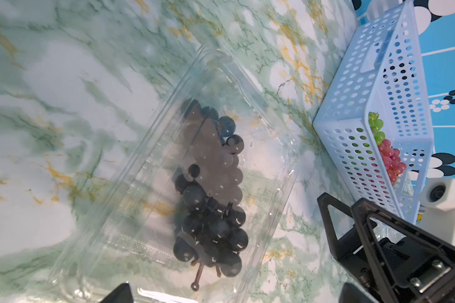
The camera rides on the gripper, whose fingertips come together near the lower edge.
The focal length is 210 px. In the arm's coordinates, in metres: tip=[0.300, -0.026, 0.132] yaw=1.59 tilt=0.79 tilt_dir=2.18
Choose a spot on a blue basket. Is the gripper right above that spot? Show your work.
Blue basket: at (370, 61)
Going straight down, the gripper lands at: (142, 228)
Error right in the picture ≈ 0.311 m
Error up in the picture ≈ 0.194 m
Picture right, in the arm's axes = (cos(yaw), sin(yaw)) = (cos(1.59), sin(1.59)) = (-0.019, 1.000)
Picture up, in the arm's axes = (-sin(yaw), cos(yaw)) = (-1.000, -0.019)
Move = error right × picture right + error up × picture up = 0.311 × (-0.019, 1.000) + 0.194 × (-1.000, -0.019) = (-0.200, 0.307) m
Goal = tip + move = (0.300, -0.026) + (-0.200, 0.307) = (0.100, 0.281) m
Distance to move = √((-0.200)² + 0.307²) = 0.366 m
Lined up (within 0.02 m)? 0.366 ≥ 0.02, so no
